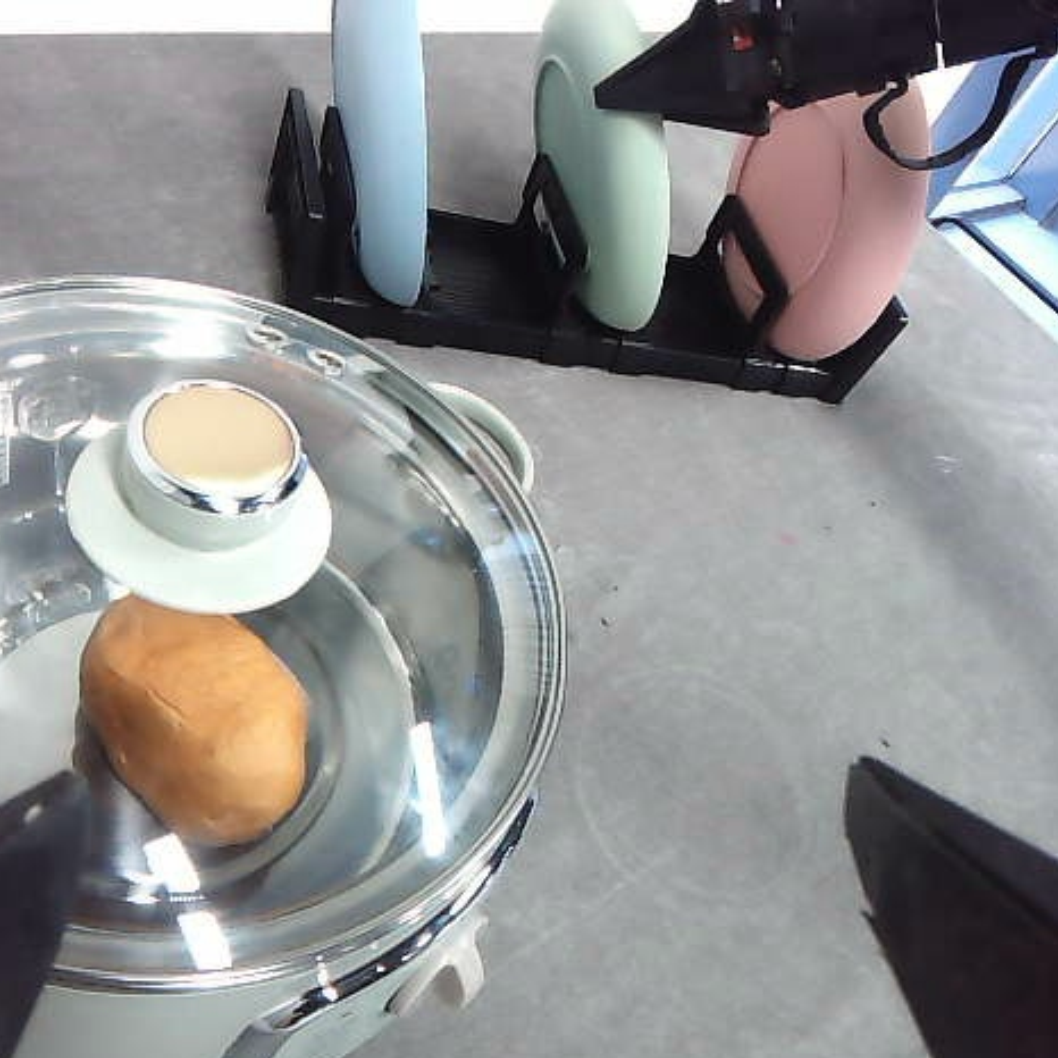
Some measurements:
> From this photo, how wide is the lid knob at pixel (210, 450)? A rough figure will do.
Somewhere near 6 cm.
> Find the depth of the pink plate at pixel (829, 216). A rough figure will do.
About 63 cm from the camera.
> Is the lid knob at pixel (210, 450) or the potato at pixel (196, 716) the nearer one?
the lid knob
